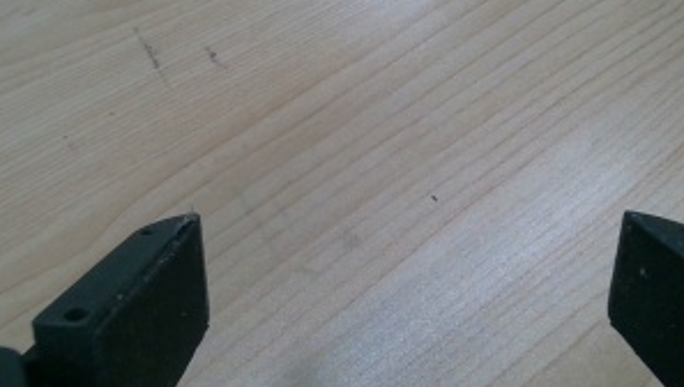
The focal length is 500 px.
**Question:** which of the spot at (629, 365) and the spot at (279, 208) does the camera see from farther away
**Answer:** The spot at (279, 208)

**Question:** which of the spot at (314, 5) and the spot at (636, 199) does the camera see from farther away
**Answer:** The spot at (314, 5)

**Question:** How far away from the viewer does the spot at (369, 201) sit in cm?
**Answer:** 16.1 centimeters

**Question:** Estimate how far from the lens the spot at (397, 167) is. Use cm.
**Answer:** 16.6 centimeters

